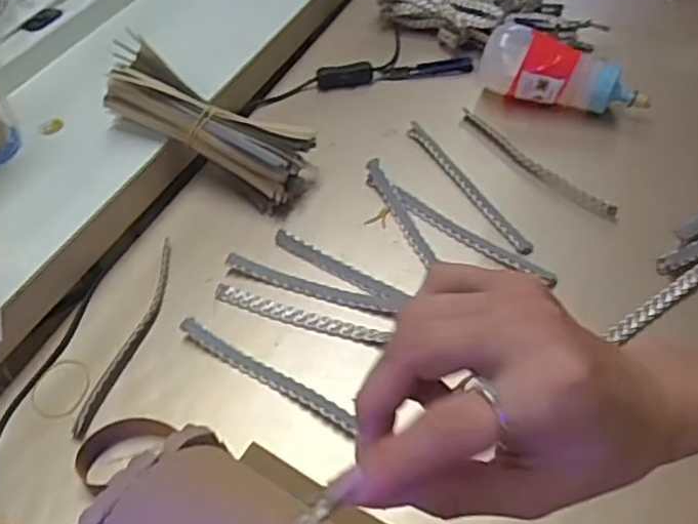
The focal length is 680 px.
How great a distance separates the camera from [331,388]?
1.571ft

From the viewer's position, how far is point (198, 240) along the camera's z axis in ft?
1.89

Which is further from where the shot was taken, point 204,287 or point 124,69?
point 124,69

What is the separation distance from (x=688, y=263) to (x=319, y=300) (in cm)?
28.3

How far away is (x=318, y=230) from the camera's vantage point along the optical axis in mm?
578

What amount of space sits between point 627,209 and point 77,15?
2.080ft

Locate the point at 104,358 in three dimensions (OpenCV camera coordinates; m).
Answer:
(-0.186, 0.073, 0.505)

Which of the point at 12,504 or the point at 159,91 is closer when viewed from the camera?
the point at 12,504

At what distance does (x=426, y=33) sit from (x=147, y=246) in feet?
1.35

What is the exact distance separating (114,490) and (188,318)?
0.21m

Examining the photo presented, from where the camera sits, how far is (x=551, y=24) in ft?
2.42

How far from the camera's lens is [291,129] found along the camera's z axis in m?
0.61

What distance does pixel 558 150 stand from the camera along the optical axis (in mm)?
634

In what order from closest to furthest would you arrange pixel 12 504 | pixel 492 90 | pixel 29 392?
pixel 12 504, pixel 29 392, pixel 492 90

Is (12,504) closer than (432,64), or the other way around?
(12,504)

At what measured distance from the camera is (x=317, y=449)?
1.490 ft

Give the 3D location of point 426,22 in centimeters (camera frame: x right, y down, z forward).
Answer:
(8.7, -27.2, 78.5)

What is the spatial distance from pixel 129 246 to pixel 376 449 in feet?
1.42

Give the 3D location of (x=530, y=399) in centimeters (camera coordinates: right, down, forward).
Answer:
(5.5, 4.2, 21.2)

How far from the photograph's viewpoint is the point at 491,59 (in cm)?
69.3

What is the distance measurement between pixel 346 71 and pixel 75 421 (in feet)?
1.48

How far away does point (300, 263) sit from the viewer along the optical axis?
55.9 cm

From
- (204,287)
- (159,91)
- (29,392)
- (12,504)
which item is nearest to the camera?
(12,504)
